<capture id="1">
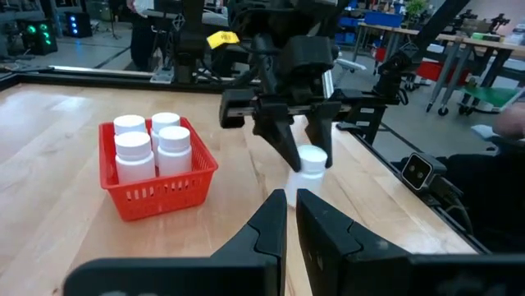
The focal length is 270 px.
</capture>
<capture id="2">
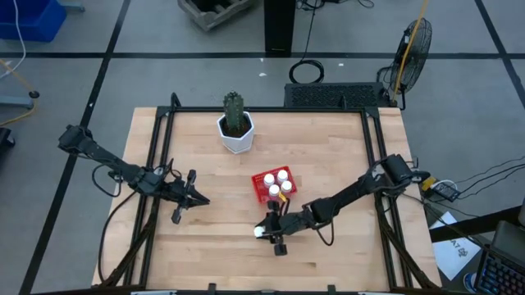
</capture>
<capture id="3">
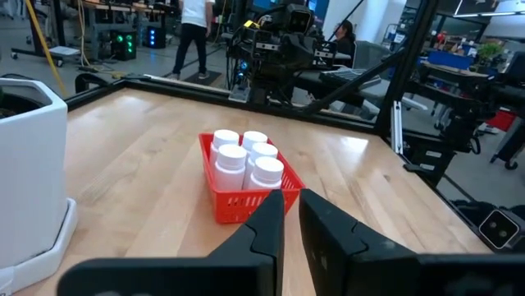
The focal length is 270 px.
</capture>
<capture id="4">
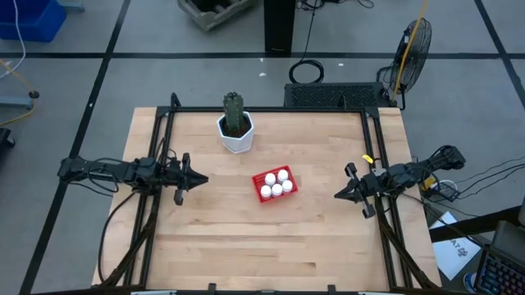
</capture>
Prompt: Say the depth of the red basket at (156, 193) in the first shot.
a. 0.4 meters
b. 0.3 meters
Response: b. 0.3 meters

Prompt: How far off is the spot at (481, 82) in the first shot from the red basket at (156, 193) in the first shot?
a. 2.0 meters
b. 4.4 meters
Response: b. 4.4 meters

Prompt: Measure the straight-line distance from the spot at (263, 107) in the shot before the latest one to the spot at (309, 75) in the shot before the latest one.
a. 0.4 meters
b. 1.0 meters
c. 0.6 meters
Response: a. 0.4 meters

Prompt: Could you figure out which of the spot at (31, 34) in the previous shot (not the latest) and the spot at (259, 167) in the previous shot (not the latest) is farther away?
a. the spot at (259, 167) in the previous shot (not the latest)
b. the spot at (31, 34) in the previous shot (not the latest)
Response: b. the spot at (31, 34) in the previous shot (not the latest)

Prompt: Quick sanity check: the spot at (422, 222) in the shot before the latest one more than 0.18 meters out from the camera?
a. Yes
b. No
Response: a. Yes

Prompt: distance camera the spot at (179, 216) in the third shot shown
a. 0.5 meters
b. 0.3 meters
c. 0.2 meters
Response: b. 0.3 meters

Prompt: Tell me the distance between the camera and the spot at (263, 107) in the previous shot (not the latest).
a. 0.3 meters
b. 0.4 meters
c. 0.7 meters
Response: c. 0.7 meters

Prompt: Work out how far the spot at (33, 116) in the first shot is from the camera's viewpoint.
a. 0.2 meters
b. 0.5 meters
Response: b. 0.5 meters

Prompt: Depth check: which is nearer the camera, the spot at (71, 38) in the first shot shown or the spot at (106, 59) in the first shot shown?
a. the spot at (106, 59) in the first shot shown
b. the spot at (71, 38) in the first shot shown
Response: a. the spot at (106, 59) in the first shot shown

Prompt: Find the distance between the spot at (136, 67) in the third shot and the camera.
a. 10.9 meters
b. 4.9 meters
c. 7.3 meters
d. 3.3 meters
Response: d. 3.3 meters

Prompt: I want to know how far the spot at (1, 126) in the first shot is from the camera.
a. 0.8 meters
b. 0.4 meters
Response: b. 0.4 meters

